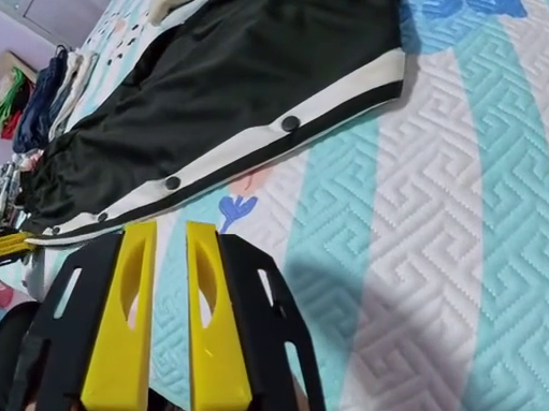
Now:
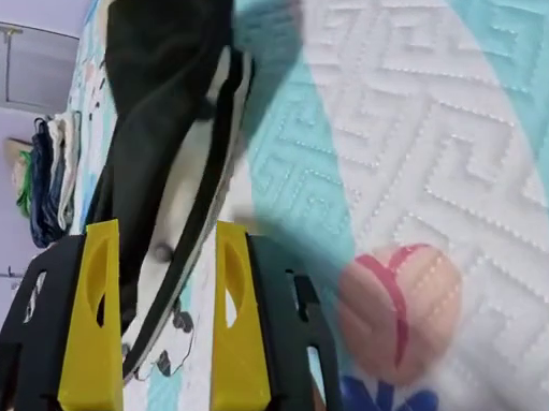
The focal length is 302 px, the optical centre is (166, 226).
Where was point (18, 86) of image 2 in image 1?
[39, 8]
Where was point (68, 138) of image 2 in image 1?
[80, 72]
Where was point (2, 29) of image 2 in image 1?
out of view
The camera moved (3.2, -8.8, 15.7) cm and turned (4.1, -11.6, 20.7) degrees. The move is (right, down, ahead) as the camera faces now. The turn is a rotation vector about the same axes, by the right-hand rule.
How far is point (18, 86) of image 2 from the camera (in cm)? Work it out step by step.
Same point in image 1: (39, 8)
Lens distortion: too large to triangulate
Estimated depth ≈ 164.8 cm
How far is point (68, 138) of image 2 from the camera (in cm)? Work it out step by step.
Same point in image 1: (80, 72)
Lens distortion: too large to triangulate
Estimated depth ≈ 73.2 cm
